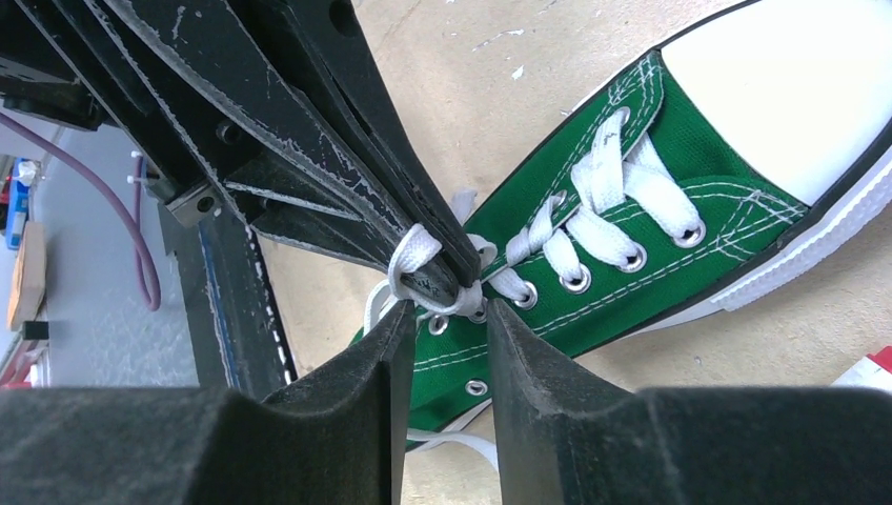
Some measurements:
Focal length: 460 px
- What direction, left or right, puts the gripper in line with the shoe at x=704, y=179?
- right
